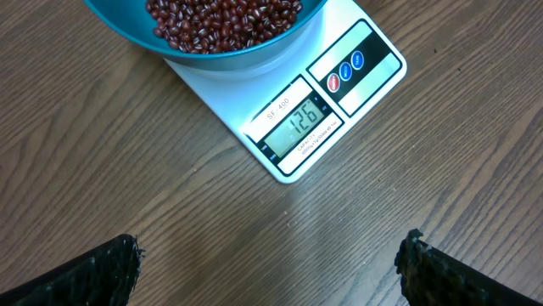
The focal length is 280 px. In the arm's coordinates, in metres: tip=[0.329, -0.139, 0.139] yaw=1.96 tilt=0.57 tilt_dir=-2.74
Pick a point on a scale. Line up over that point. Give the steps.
Scale: at (289, 103)
Going straight down, the gripper lands at: (272, 211)
Offset right in the image ≈ 0.013 m
Offset up in the image ≈ 0.089 m
Image right, in the arm's axes = (cos(yaw), sin(yaw)) = (cos(1.96), sin(1.96)) = (-0.379, 0.925)
Image up, in the arm's axes = (-sin(yaw), cos(yaw)) = (-0.925, -0.379)
Move = offset right × image right + offset up × image up = 0.013 × (-0.379, 0.925) + 0.089 × (-0.925, -0.379) = (-0.087, -0.022) m
New position = tip + move = (0.329, -0.139) + (-0.087, -0.022) = (0.242, -0.161) m
Distance to move = √((-0.087)² + (-0.022)²) = 0.090 m
Lined up to begin with (within 0.02 m)? 0.090 ≥ 0.02, so no
